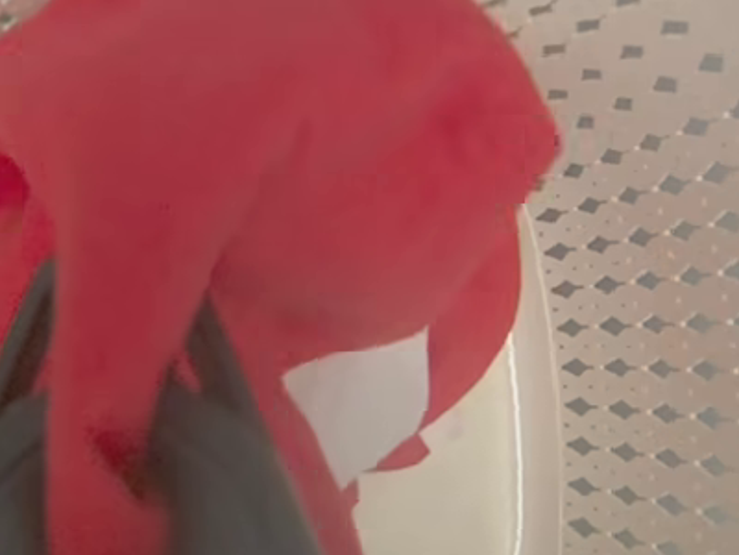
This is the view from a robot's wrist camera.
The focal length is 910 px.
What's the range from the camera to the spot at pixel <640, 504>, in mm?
310 millimeters
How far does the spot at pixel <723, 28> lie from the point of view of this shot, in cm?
24.2 centimeters
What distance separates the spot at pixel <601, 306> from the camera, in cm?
32.1 centimeters
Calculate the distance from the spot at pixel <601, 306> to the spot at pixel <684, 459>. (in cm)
5.2 centimeters
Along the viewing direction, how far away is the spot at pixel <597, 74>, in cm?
26.8 centimeters
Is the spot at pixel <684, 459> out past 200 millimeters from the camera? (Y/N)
Y
